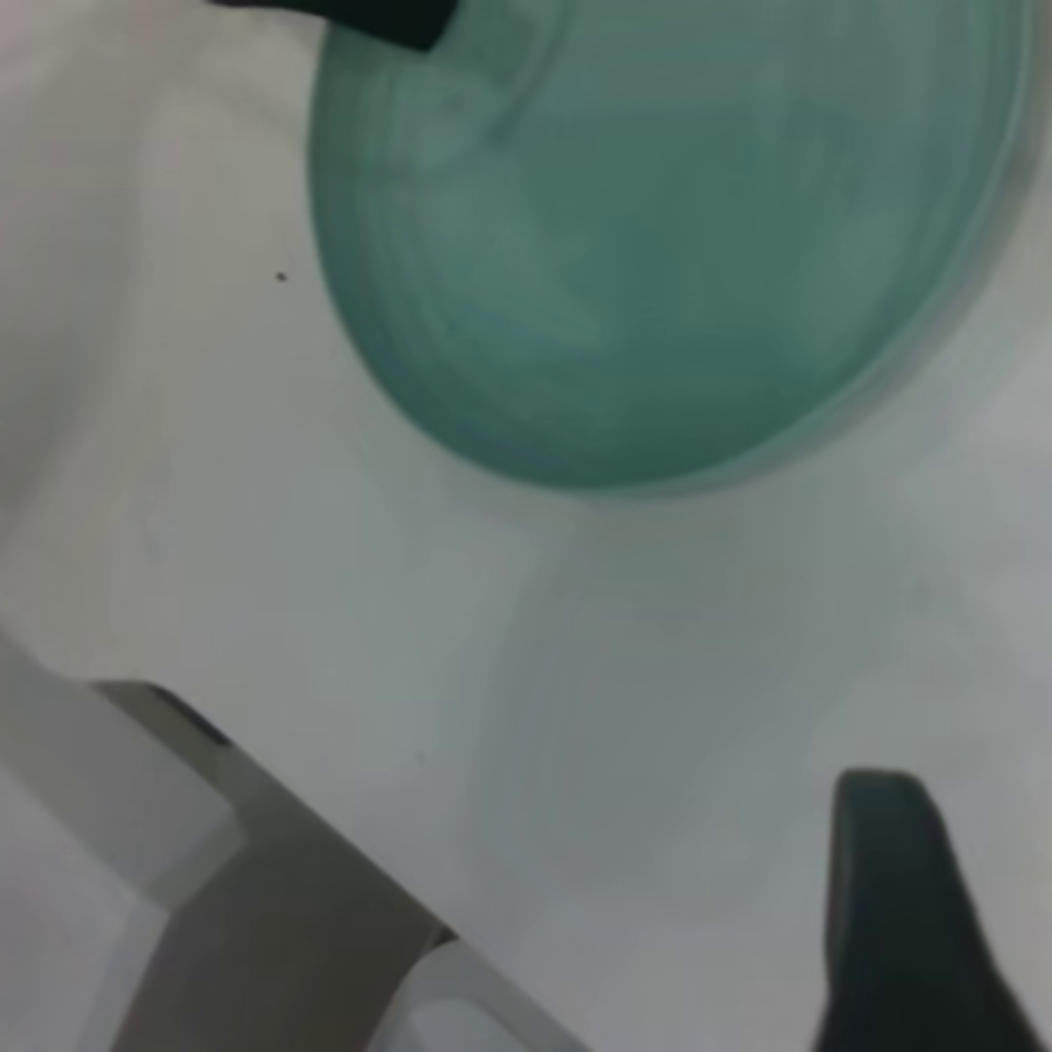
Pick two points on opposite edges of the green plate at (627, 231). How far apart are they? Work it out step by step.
Physical size ≈ 17.9 cm
Edge pixels: (321, 244), (974, 244)
Size in the image = 974 - 321 = 653 px
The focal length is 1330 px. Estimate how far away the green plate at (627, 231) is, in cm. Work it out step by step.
Distance from the camera = focal length · physical size / size in the image = 1330 · 17.9 / 653 = 36.5 cm
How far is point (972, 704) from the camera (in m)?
0.305
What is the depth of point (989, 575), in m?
0.305
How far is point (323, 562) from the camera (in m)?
0.399
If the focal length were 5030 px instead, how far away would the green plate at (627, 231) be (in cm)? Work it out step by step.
Distance from the camera = focal length · physical size / size in the image = 5030 · 17.9 / 653 = 137.9 cm
